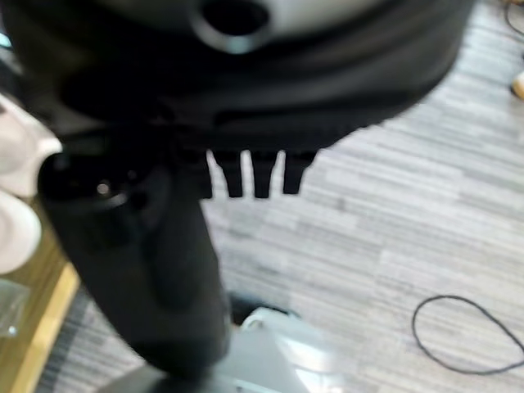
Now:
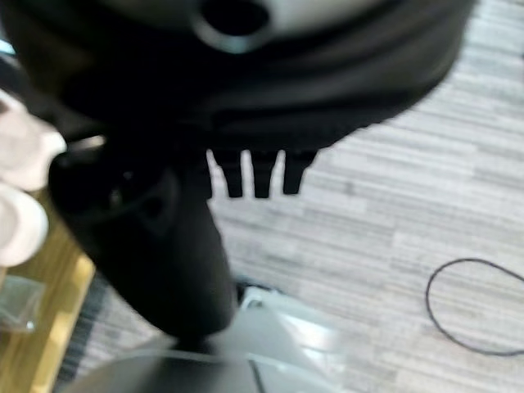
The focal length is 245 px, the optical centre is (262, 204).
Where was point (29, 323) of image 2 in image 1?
[12, 328]
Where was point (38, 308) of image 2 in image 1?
[22, 312]
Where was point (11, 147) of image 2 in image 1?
[6, 151]
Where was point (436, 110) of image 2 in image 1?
[426, 134]
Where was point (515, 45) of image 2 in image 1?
[502, 76]
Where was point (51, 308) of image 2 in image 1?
[34, 313]
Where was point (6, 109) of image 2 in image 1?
[4, 111]
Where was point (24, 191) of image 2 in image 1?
[17, 196]
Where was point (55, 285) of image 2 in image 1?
[40, 289]
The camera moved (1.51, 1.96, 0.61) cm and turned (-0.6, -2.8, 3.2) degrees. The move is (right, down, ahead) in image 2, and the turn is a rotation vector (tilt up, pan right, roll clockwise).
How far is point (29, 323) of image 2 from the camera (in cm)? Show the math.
In image 1: (12, 328)
Lens distortion: too large to triangulate
Depth ≈ 43.4 cm
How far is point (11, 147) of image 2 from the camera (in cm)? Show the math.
In image 1: (6, 151)
Lens distortion: small
With the camera's turn undone = (6, 151) rotated by (0.6, 2.8, -3.2) degrees = (27, 164)
Disparity in y = 164 - 147 = 17 px
Pixels from centre = 164 - 204 = -40 px
Depth = (focal length * move down - pixels from centre * move ahead) / disparity = (245 * 1.96 - (-40) * 0.61) / 17 = (480.2 - (-24.4)) / 17 = 504.6 / 17 = 29.7 cm
